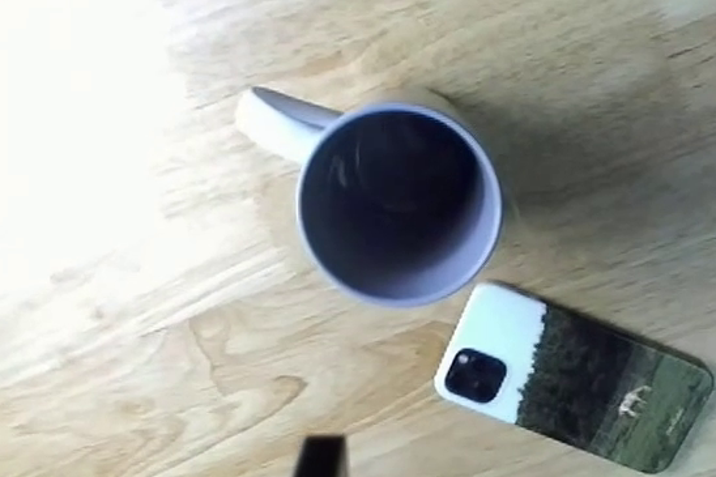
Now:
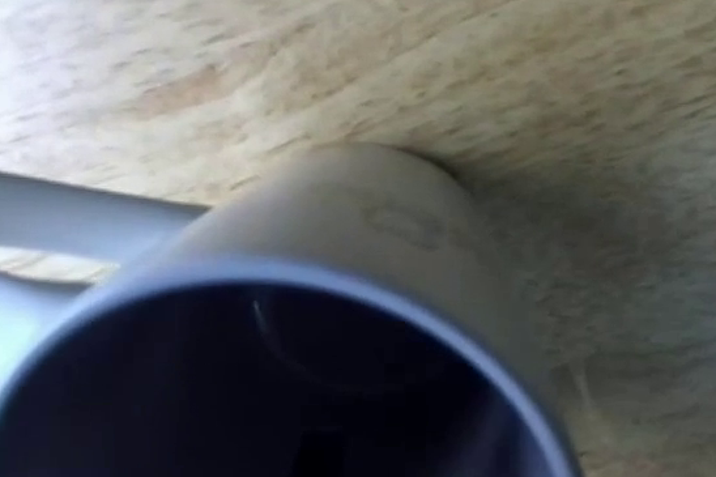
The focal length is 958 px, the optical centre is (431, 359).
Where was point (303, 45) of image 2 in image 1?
[382, 41]
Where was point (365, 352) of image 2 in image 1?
[408, 191]
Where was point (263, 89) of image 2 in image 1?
[363, 62]
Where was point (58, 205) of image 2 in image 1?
[297, 104]
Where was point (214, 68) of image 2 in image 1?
[340, 52]
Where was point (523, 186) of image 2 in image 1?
[484, 107]
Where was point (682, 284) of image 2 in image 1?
[562, 156]
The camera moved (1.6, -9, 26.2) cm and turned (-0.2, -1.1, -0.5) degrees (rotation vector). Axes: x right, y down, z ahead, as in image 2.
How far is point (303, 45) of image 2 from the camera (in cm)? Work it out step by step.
Match in image 1: (382, 41)
Lens distortion: small
With the camera's turn undone = (382, 41) rotated by (0.2, 1.1, 0.5) degrees = (403, 37)
Shift in x = 403 - 303 = 100 px
Pixels from centre = 403 - 431 = -28 px
Depth = (focal length × move right - pixels from centre × move ahead) / shift = (958 × 1.6 - (-28) × 26.2) / 100 = (1532.8 - (-733.6)) / 100 = 2266.4 / 100 = 22.7 cm
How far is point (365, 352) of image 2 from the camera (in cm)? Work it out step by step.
Match in image 1: (408, 191)
Lens distortion: small
With the camera's turn undone = (408, 191) rotated by (0.2, 1.1, 0.5) degrees = (428, 187)
Shift in y = 187 - 352 = -165 px
Pixels from centre = 187 - 359 = -172 px
Depth = (focal length × move down - pixels from centre × move ahead) / shift = (958 × (-9) - (-172) × 26.2) / (-165) = (-8622 - (-4506.4)) / (-165) = -4115.6 / (-165) = 24.9 cm
